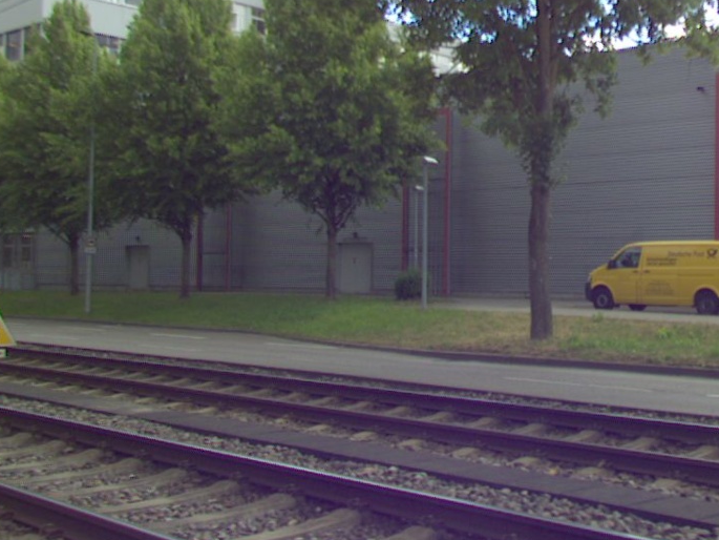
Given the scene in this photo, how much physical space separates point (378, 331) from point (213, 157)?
18.4m

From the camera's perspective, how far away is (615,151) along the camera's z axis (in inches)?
1460

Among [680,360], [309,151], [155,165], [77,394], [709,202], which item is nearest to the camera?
[77,394]

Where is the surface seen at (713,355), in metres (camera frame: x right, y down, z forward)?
(6.40, 1.53, 18.26)

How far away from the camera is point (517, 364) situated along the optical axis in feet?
67.3

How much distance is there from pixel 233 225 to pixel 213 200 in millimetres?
10861

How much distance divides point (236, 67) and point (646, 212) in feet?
50.8

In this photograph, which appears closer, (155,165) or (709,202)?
(709,202)

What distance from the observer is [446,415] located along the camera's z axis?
10.9m

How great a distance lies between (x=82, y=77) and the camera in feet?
170

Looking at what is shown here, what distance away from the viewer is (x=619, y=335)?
22226 mm

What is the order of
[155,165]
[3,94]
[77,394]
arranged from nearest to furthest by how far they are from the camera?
[77,394], [155,165], [3,94]

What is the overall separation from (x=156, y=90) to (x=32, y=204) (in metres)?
11.0

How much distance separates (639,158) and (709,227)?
3802 millimetres

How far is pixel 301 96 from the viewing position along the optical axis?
121 ft

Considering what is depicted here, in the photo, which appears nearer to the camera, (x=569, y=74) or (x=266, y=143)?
(x=569, y=74)

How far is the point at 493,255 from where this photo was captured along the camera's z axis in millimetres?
41512

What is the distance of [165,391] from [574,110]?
11.3m

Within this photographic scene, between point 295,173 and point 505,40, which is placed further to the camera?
point 295,173

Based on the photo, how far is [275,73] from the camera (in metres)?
36.9

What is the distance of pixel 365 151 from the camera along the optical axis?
3513cm

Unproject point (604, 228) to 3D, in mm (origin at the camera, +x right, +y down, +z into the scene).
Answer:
(8960, -1454, 37554)

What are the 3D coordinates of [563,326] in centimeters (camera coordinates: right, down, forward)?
(480, 130, 2431)
